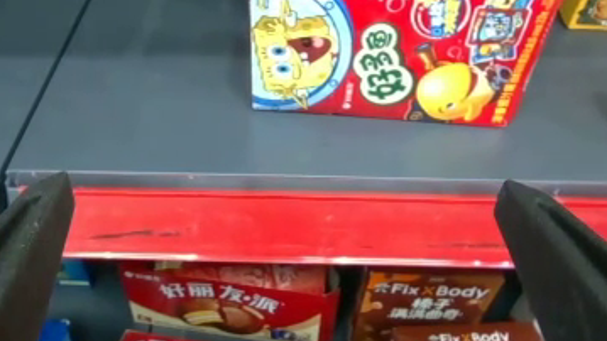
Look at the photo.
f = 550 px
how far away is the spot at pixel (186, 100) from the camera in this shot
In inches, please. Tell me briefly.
Approximately 13.7in.

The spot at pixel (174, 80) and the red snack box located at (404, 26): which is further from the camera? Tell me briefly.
The farther one is the spot at pixel (174, 80).

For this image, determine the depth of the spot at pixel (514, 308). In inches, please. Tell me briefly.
I'd estimate 27.4in.

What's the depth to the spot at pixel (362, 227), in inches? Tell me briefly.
Roughly 12.9in from the viewpoint.

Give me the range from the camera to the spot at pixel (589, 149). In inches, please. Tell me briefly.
Estimated at 13.6in.

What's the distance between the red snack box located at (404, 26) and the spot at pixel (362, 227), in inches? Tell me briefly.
Around 4.5in, point to point.

